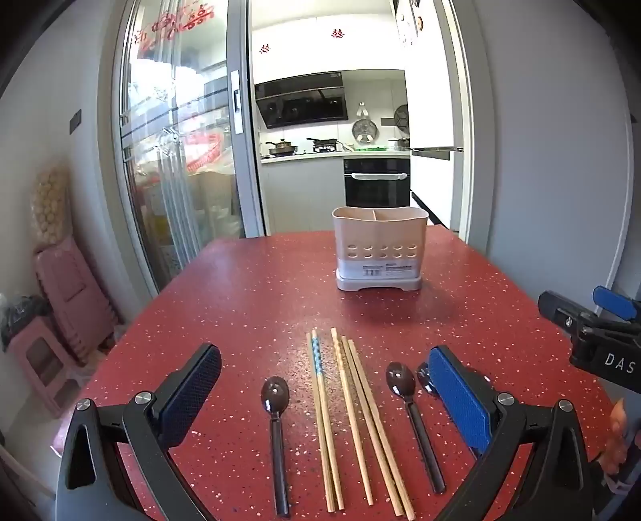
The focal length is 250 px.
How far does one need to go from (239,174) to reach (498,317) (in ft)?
2.50

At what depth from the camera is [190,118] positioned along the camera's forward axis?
629mm

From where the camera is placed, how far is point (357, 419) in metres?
0.21

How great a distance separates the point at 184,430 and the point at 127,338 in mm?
410

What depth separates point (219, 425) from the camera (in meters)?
0.21

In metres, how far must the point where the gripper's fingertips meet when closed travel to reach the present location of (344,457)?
0.14

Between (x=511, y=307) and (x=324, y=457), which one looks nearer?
(x=324, y=457)

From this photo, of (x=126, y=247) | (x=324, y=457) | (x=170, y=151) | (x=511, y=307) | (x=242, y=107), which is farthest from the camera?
(x=126, y=247)

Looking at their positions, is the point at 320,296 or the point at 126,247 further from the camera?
the point at 126,247

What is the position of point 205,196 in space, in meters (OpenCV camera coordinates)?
(-0.450, -0.299, 0.836)

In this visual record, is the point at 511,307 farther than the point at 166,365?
Yes

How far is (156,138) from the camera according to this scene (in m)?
0.68

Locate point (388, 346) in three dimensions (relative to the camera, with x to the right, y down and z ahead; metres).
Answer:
(0.084, 0.093, 0.305)

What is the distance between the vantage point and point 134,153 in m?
0.73

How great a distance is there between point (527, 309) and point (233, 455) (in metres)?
0.47

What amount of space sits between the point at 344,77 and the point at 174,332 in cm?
249.3

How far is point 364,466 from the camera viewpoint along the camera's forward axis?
16.4cm

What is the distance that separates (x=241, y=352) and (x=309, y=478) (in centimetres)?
19.4

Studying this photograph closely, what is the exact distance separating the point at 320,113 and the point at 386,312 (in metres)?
2.47

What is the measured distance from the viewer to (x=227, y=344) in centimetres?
32.6

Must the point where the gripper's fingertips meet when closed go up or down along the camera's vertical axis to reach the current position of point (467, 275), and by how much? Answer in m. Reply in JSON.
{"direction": "up", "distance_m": 0.033}

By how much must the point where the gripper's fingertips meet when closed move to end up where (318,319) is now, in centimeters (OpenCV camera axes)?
(-0.8, 3.3, 23.6)

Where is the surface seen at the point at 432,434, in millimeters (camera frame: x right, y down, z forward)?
(105, 154, 184)

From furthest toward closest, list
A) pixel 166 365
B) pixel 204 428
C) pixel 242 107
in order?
pixel 242 107 > pixel 166 365 > pixel 204 428

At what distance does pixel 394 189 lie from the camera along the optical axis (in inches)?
77.35

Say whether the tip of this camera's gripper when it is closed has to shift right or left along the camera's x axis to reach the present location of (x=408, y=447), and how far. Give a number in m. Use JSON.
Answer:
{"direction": "right", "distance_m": 0.079}

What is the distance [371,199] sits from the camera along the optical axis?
6.711 ft
